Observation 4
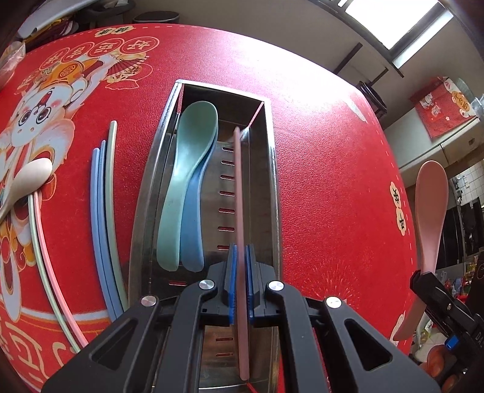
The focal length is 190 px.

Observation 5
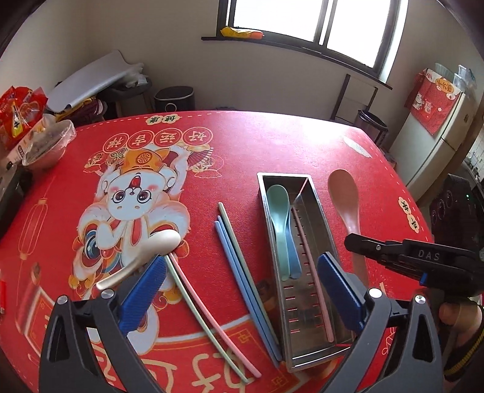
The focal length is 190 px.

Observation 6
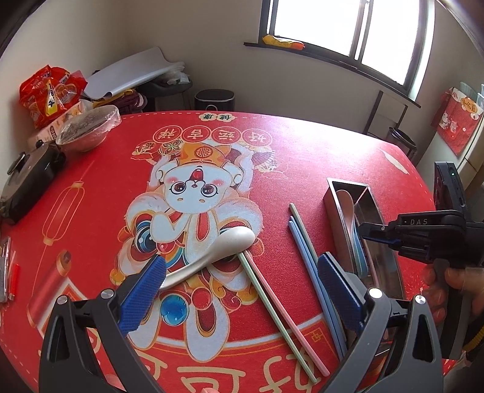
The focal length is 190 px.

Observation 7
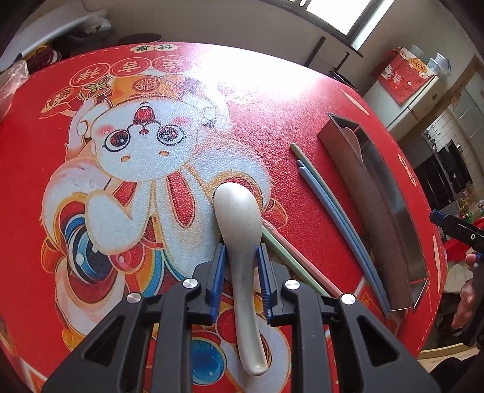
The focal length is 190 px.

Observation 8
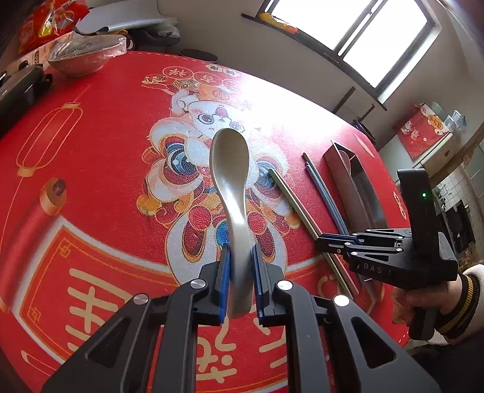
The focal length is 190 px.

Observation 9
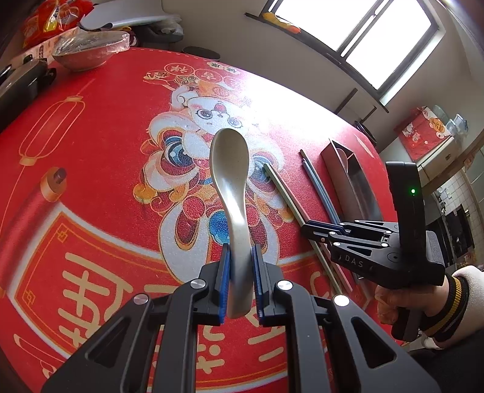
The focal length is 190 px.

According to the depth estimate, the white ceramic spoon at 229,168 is 14.6 cm from the camera.
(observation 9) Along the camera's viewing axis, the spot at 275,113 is 38.9 cm out.
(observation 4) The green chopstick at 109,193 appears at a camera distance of 12.5 cm.
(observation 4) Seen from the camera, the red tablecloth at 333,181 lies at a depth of 22.4 cm.
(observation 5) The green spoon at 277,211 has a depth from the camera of 28.1 cm.
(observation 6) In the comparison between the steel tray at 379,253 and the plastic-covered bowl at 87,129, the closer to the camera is the steel tray.
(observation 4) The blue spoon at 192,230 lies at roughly 12.4 cm from the camera.
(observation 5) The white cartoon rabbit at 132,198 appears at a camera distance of 28.7 cm.
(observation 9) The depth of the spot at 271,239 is 20.9 cm.
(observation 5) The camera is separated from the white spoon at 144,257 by 21.9 cm.
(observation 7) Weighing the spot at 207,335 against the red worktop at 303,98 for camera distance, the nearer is the spot at 207,335.
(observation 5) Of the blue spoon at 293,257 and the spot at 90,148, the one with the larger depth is the spot at 90,148.
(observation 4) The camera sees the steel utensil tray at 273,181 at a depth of 13.9 cm.
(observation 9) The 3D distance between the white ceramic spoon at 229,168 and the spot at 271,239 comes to 10.5 cm.
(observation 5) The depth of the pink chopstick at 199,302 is 19.9 cm.
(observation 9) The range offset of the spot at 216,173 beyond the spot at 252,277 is 3.1 cm.
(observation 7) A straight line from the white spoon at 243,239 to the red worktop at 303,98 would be 30.0 cm long.
